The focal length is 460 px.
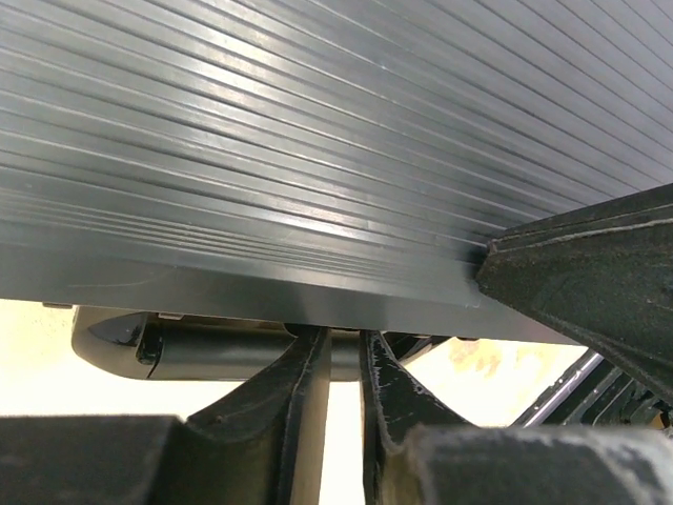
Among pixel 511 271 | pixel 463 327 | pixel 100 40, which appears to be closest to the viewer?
pixel 100 40

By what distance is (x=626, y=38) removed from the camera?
110 mm

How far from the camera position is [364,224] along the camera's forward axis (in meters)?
0.087

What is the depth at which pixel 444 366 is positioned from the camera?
253mm

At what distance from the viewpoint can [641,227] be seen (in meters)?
0.074

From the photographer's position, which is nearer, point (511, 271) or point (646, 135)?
point (511, 271)

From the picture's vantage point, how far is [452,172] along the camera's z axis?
0.308 ft

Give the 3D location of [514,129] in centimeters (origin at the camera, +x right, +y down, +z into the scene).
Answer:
(4.0, -2.8, 10.0)

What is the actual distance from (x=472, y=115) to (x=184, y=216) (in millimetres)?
61

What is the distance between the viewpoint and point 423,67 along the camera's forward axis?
3.40 inches

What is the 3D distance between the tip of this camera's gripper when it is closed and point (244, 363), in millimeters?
47

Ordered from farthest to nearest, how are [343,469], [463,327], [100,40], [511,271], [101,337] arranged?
[343,469] > [101,337] > [463,327] > [511,271] > [100,40]

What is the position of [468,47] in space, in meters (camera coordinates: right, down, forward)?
(0.027, -0.041, 0.089)

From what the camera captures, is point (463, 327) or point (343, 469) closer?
point (463, 327)

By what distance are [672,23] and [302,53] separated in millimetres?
108

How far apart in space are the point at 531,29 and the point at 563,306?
0.059 m

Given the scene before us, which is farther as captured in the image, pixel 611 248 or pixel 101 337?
pixel 101 337

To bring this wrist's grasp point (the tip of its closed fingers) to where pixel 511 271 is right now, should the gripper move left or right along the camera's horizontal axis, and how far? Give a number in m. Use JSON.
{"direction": "right", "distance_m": 0.033}

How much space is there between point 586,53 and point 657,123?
42mm

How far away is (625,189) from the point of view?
0.414 feet

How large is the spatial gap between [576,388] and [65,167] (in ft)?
1.186

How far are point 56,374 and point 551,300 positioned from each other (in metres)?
0.164

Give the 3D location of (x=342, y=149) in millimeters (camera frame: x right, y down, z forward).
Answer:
(1, -19, 83)

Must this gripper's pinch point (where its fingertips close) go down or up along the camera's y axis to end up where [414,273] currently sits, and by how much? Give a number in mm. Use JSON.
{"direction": "up", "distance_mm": 21}

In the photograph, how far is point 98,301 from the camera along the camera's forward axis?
7.7cm

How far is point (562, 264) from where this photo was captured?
8.1cm

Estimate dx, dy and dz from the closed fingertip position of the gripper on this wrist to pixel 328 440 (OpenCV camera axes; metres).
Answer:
(-0.007, 0.070, 0.081)
